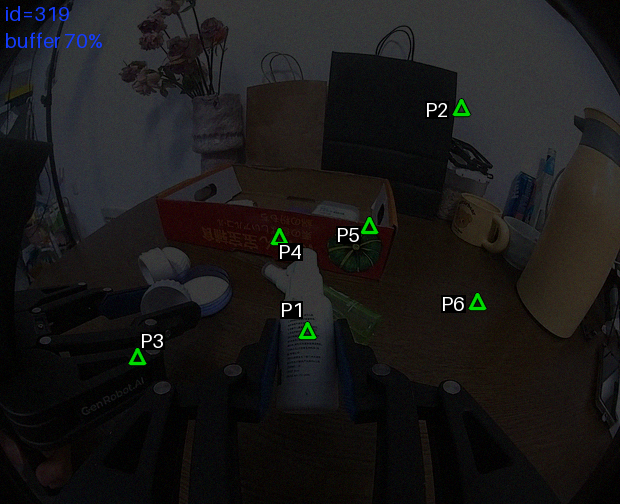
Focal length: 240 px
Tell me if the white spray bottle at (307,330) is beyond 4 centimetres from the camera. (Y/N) Y
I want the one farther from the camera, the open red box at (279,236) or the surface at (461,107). The surface at (461,107)
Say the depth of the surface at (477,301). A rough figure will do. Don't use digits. Twenty-four centimetres
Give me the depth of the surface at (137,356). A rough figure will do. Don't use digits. Seven centimetres
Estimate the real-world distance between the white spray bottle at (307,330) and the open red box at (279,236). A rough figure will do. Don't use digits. Eighteen centimetres
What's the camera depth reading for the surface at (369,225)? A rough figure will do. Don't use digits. Twenty-three centimetres
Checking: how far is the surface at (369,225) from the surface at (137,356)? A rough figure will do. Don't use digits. Twenty-two centimetres
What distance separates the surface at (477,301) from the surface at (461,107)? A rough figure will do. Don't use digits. Forty-six centimetres
